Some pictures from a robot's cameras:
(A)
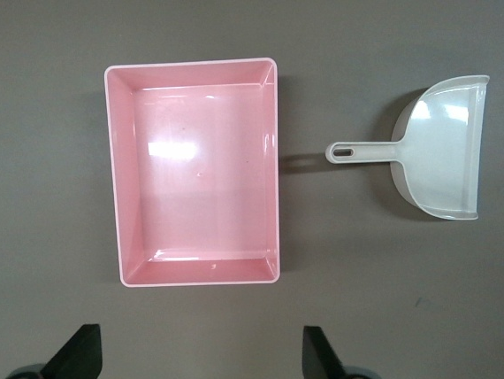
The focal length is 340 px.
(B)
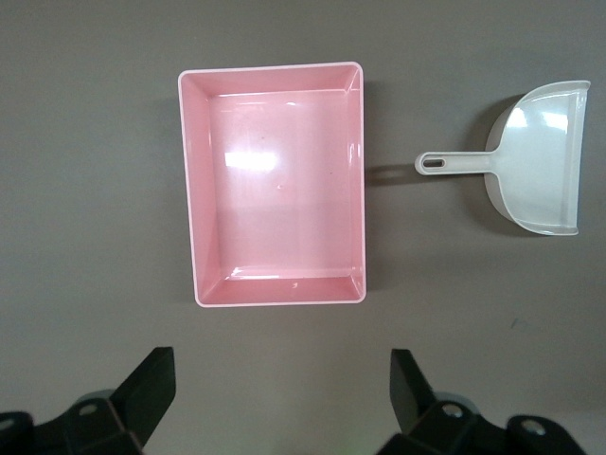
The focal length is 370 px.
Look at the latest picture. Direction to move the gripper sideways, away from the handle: left.
